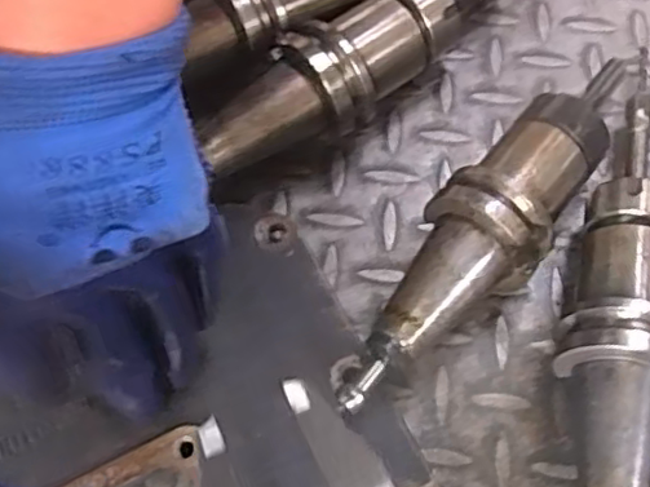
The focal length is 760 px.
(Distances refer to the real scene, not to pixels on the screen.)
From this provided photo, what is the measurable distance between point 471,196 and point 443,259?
0.034 meters

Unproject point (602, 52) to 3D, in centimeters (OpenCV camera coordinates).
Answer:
(17.1, -11.7, 44.9)

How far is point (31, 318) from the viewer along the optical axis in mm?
279

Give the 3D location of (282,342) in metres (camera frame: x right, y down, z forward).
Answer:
(-0.019, 0.048, 0.367)

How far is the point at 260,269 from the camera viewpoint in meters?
0.381

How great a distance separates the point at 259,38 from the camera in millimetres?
413

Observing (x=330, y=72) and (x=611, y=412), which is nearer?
(x=611, y=412)

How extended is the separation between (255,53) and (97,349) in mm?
189

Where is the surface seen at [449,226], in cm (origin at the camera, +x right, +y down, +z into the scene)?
(6.0, -0.8, 35.2)

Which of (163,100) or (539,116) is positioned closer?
(163,100)

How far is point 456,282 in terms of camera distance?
0.345m

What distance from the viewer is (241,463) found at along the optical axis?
13.70 inches

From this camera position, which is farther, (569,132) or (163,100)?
(569,132)

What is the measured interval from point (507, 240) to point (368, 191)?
100mm

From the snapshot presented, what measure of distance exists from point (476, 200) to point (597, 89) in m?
0.118

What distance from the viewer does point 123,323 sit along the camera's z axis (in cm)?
30.2

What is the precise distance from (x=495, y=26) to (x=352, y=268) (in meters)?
0.183

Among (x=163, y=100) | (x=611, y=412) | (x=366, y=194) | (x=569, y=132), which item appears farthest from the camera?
(x=366, y=194)

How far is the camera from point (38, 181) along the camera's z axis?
25.0 cm

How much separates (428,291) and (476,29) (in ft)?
0.656

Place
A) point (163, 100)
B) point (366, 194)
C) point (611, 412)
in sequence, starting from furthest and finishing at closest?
point (366, 194) → point (611, 412) → point (163, 100)

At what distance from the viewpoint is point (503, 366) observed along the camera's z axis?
37.4 cm

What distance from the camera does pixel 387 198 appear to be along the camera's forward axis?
41.7cm
